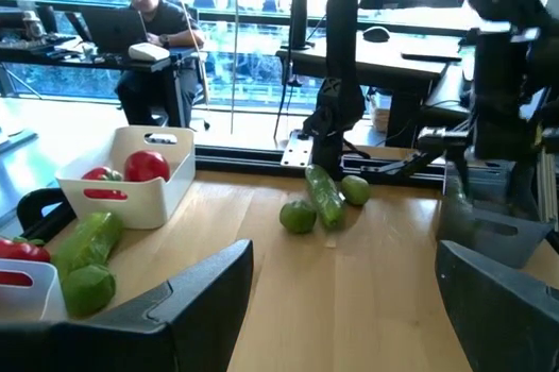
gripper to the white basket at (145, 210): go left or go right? left
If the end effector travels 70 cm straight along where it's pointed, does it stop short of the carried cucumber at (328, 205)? nope
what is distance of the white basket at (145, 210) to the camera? 46.9 cm
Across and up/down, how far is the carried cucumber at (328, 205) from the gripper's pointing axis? 0.6 cm right, 13.4 cm down
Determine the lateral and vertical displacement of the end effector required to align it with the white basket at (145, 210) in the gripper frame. 24.7 cm left, 12.6 cm down
